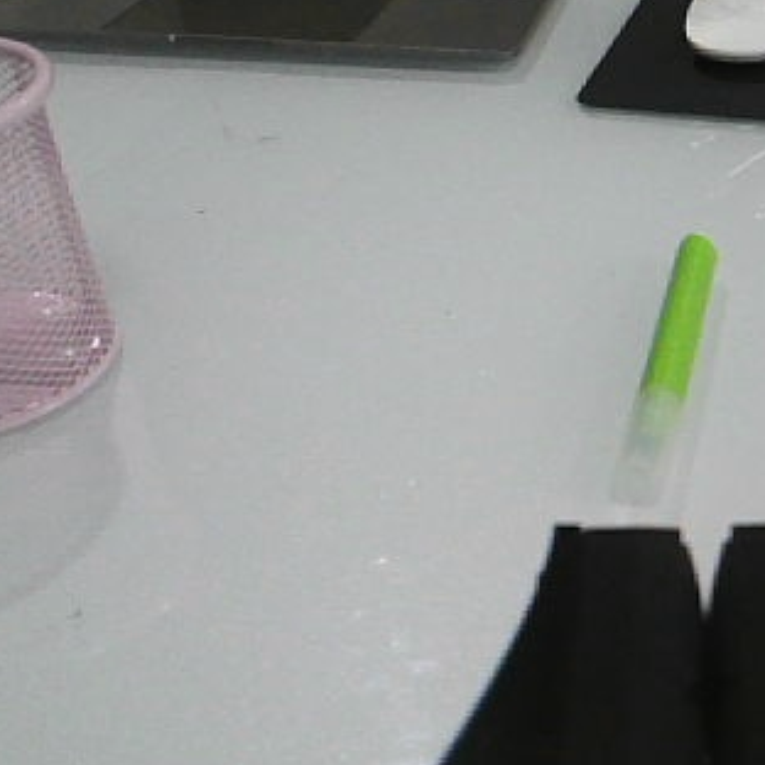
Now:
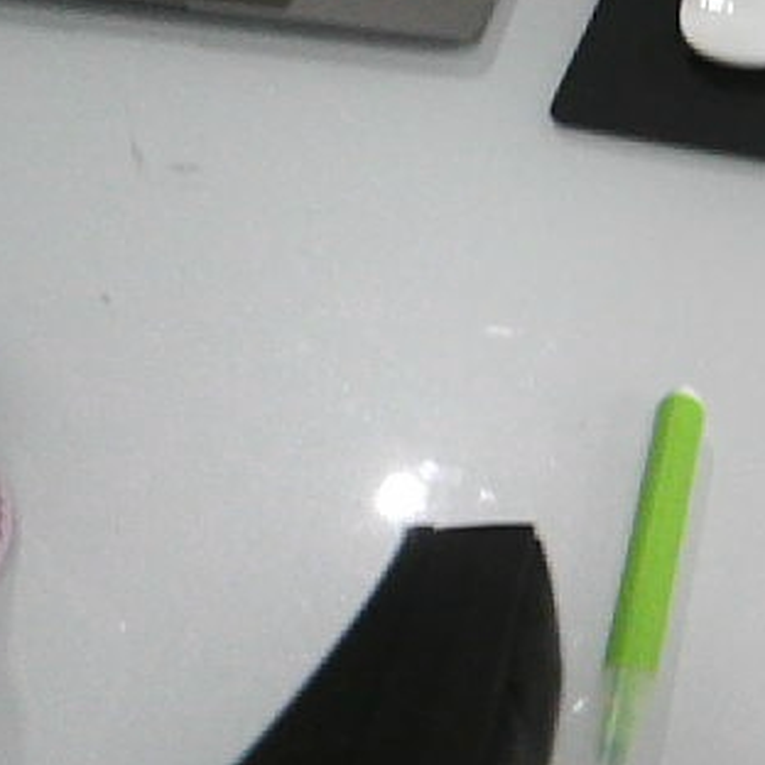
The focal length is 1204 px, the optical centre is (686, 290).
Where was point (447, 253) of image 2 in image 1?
[491, 179]
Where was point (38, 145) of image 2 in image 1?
[143, 129]
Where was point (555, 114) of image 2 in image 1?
[580, 100]
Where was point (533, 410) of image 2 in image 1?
[567, 267]
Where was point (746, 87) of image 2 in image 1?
[743, 78]
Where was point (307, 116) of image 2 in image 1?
[371, 106]
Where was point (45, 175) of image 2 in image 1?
[149, 144]
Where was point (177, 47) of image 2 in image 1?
[261, 72]
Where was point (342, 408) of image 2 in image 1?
[402, 269]
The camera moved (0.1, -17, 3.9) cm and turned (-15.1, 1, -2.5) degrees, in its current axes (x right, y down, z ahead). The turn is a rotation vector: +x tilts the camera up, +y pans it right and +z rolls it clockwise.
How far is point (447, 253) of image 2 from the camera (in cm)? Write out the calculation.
Same point in image 1: (491, 179)
Lens distortion: small
With the camera's turn undone = (491, 179) rotated by (15.1, -1, 2.5) degrees = (469, -168)
Disparity in y = -168 - 253 = -421 px
Pixels from centre = -168 - 290 = -458 px
Depth = (focal length * move down - pixels from centre * move ahead) / disparity = (1204 * (-17) - (-458) * 3.9) / (-421) = (-20468 - (-1786.2)) / (-421) = -18681.8 / (-421) = 44.4 cm
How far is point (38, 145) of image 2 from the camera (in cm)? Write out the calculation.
Same point in image 1: (143, 129)
Lens distortion: small
With the camera's turn undone = (143, 129) rotated by (15.1, -1, 2.5) degrees = (89, -244)
Disparity in y = -244 - 145 = -389 px
Pixels from centre = -244 - 290 = -534 px
Depth = (focal length * move down - pixels from centre * move ahead) / disparity = (1204 * (-17) - (-534) * 3.9) / (-389) = (-20468 - (-2082.6)) / (-389) = -18385.4 / (-389) = 47.3 cm
